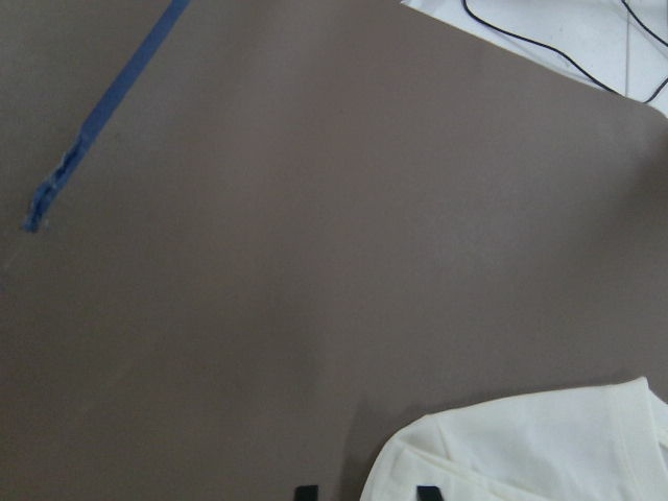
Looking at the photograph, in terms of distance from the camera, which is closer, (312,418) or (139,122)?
(312,418)

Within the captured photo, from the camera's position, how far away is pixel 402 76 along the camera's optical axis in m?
0.328

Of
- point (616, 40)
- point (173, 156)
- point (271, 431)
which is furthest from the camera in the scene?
point (616, 40)

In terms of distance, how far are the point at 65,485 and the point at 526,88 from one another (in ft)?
1.192

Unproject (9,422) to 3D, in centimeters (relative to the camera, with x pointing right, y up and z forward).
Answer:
(-13.3, -6.9, 19.8)

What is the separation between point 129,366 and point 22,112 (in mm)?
149

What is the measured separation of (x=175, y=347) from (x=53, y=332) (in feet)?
0.173

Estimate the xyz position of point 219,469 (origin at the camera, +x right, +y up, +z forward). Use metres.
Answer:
(-0.049, -0.093, 0.209)

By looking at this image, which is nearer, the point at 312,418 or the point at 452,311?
the point at 312,418

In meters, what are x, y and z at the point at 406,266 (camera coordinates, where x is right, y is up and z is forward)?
(0.040, -0.007, 0.270)

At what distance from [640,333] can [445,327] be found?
4.98 inches

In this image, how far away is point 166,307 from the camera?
0.231 m

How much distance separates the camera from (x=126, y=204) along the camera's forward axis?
247 mm

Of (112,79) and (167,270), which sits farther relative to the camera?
(112,79)

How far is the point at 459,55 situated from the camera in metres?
0.349

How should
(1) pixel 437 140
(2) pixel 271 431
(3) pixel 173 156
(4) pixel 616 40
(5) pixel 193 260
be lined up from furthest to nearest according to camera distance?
(4) pixel 616 40
(1) pixel 437 140
(3) pixel 173 156
(5) pixel 193 260
(2) pixel 271 431

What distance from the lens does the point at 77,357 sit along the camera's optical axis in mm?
214

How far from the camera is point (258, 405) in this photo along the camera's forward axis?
0.223 m

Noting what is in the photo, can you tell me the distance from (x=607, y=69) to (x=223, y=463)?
1.964 ft

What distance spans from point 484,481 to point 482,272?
0.361 feet

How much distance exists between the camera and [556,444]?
0.248m

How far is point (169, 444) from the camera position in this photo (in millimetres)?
209

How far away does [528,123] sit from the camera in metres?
0.338
